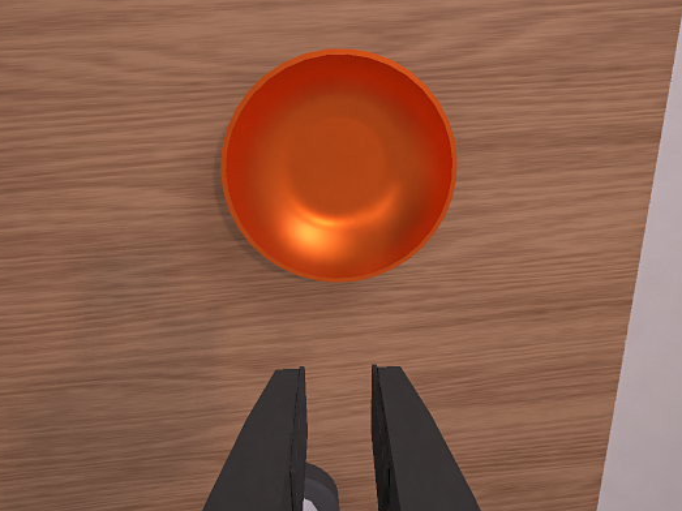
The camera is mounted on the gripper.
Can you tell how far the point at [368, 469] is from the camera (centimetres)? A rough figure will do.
44 cm
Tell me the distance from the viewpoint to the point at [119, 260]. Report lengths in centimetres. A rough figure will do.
35 cm
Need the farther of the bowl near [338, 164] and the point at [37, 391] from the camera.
the point at [37, 391]
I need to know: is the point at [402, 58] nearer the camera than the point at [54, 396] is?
yes
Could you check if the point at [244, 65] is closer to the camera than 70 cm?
yes
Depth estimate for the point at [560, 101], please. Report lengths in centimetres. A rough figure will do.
33 cm
